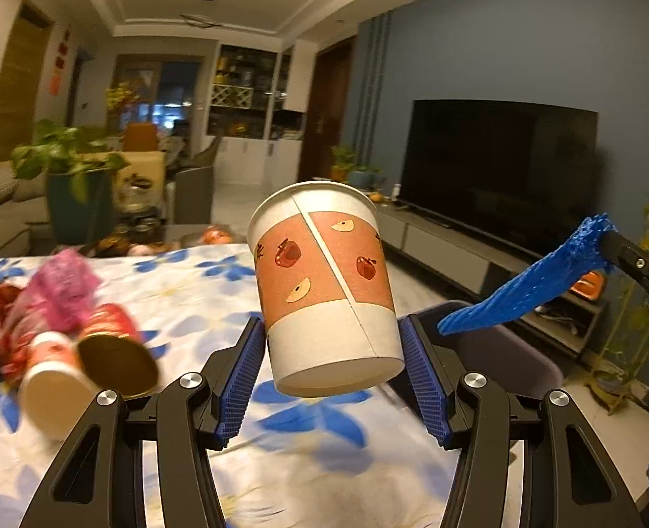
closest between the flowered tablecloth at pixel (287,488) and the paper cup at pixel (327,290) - The paper cup.
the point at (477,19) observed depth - 147cm.
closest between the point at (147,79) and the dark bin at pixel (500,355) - The dark bin at pixel (500,355).
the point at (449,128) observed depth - 179cm.
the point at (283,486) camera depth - 16cm.
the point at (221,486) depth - 15cm.
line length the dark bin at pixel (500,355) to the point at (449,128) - 185cm.
